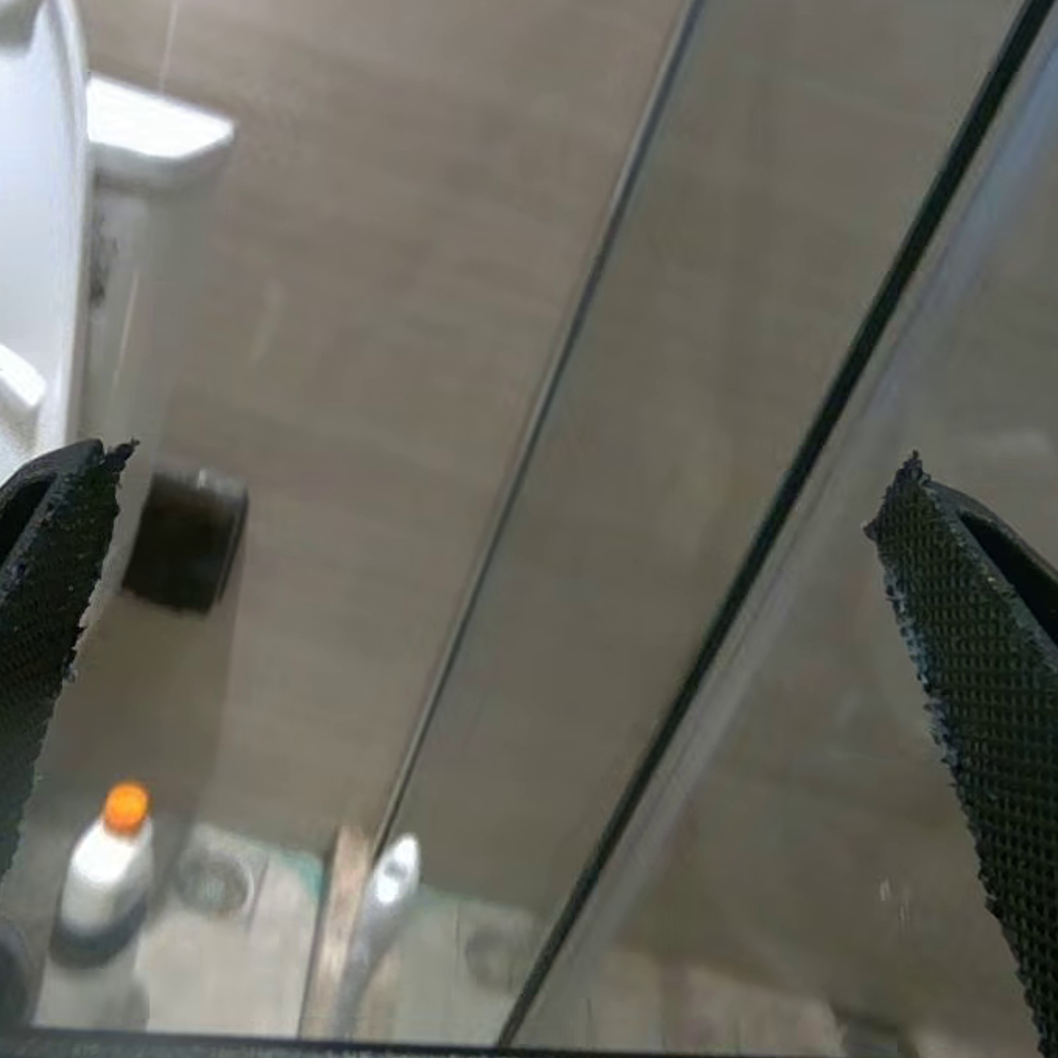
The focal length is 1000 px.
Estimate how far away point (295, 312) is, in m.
0.857
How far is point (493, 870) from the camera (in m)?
1.067
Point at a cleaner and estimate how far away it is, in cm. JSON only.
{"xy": [105, 896], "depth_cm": 74.4}
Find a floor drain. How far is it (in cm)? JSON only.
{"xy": [208, 881], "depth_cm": 104.6}
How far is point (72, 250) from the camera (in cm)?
55.3
